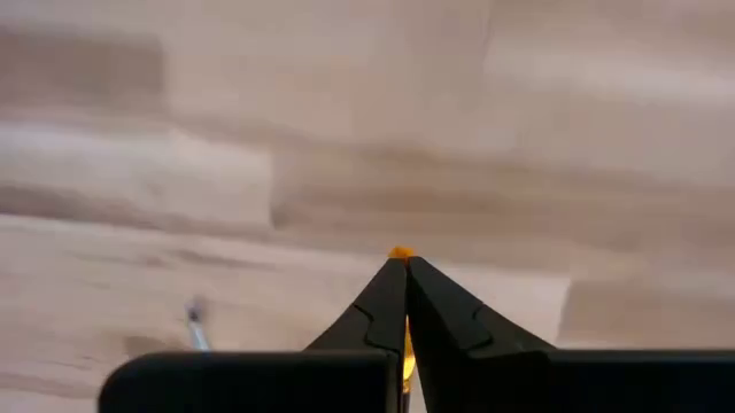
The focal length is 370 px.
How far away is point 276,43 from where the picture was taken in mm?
159

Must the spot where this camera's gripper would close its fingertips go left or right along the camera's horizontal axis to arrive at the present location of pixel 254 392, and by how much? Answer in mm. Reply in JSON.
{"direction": "left", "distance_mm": 22}

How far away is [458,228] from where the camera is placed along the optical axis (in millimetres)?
172

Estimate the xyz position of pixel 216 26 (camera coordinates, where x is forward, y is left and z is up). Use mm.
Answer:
(158, 68, 77)

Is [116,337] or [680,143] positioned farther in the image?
[116,337]

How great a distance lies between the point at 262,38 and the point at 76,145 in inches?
4.01

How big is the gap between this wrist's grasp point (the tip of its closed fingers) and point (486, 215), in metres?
0.07

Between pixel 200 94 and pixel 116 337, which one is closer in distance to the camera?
pixel 200 94

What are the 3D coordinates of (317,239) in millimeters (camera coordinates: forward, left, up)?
(176, 27, -16)

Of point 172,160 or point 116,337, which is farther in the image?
point 116,337

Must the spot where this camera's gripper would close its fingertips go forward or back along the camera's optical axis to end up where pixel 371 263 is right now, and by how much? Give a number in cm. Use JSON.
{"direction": "forward", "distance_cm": 6.8}

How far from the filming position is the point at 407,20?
0.15m

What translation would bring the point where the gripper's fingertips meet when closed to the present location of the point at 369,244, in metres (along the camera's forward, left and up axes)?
(0.067, 0.014, 0.000)

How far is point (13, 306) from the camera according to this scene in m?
0.19

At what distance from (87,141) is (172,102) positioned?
0.05 m

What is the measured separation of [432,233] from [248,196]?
0.09 m

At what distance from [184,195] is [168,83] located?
0.05 metres

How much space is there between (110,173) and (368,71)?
13.0cm

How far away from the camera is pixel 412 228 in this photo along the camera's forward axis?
0.17 metres

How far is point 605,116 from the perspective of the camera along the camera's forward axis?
159 mm

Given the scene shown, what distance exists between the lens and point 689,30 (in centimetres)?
15.1

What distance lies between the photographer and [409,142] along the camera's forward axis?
16.5cm

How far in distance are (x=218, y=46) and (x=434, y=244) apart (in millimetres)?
130

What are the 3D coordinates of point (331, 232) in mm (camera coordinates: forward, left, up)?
(175, 21, -12)

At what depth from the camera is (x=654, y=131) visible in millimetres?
159
